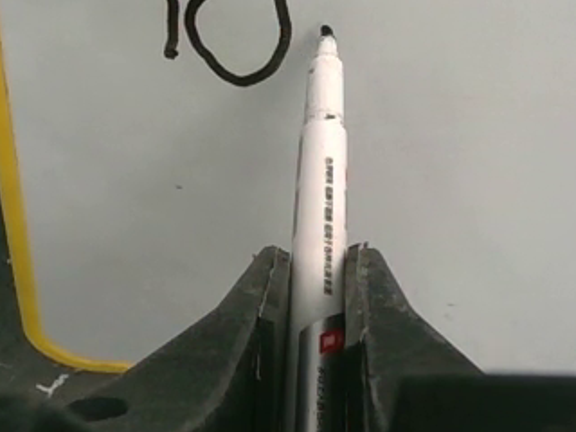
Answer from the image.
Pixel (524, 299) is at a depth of 26.5 centimeters.
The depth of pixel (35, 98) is 20.9 centimeters.
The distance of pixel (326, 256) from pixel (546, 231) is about 12.4 centimeters.
